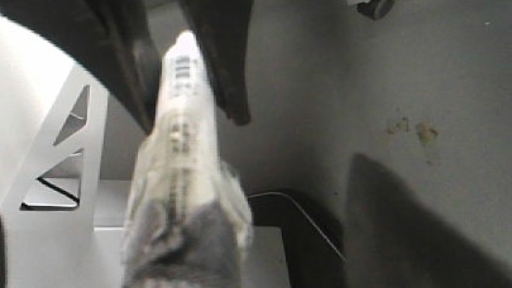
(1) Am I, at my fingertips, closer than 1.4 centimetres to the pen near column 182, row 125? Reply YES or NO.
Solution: NO
